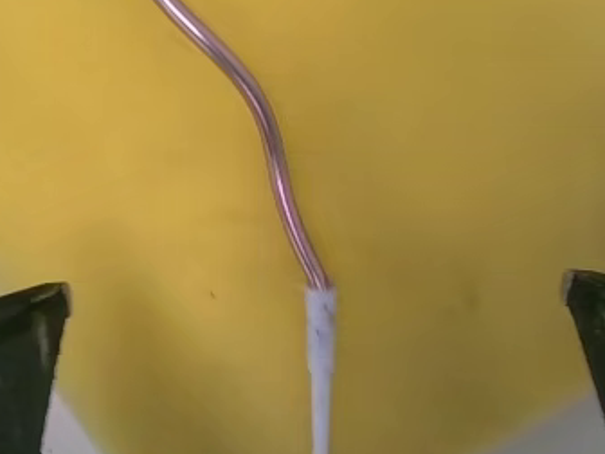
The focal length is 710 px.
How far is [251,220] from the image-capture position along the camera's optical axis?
0.114m

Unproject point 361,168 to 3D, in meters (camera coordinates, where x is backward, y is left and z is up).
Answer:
(-0.113, -0.009, 0.009)

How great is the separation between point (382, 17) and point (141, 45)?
0.038 metres

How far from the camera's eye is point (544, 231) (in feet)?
0.379

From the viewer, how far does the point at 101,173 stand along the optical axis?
4.42 inches

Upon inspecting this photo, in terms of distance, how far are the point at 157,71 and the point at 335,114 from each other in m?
0.029

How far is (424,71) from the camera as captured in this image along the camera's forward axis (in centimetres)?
11.1

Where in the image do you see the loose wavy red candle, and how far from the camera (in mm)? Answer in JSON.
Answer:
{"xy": [254, 96], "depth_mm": 111}

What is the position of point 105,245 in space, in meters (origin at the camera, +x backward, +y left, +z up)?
(-0.114, 0.033, -0.003)

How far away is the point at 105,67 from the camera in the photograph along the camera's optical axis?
10.9 cm

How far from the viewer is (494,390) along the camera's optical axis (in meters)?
0.120

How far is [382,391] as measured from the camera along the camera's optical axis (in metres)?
0.120

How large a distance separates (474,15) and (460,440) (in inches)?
2.76

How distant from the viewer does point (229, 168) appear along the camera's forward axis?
0.369 ft

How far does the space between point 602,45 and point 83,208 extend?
0.086 m
